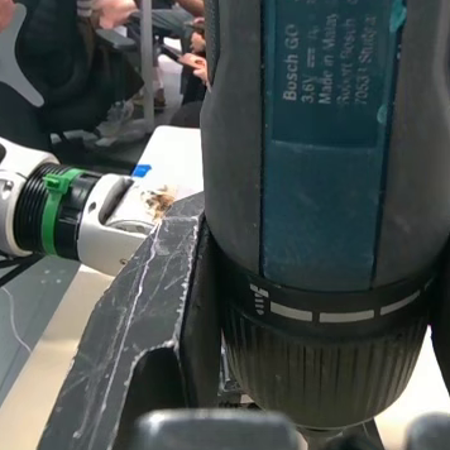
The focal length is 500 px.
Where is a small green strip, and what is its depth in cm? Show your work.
Location: (56, 185)
Endpoints: (41, 241), (64, 172)
Size in the image = √((64 − 41)² + (241 − 172)²) = 73 px
Actual size ≈ 4.1 cm
Depth = focal length × actual size / size in the image = 500 × 4.1 / 73 = 28.1 cm
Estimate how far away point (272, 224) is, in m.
0.07
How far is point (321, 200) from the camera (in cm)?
6.3
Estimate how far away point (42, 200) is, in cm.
28.4
